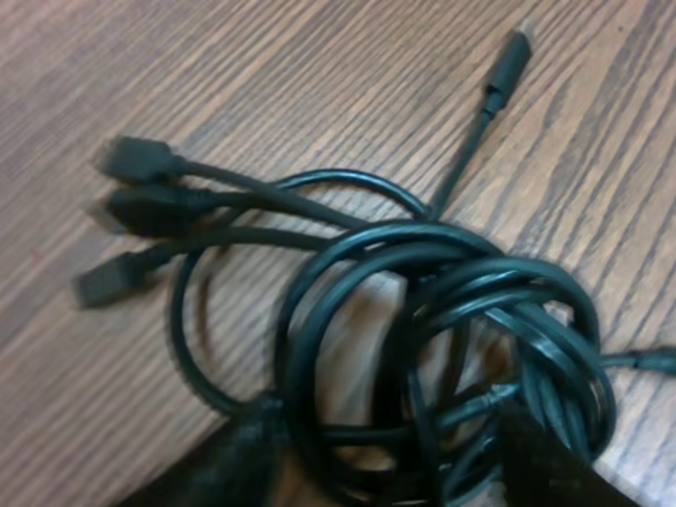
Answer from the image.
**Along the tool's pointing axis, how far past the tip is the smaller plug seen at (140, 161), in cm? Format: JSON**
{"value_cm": 7.5}

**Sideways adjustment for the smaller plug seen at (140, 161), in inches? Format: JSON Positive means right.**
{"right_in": -3.2}

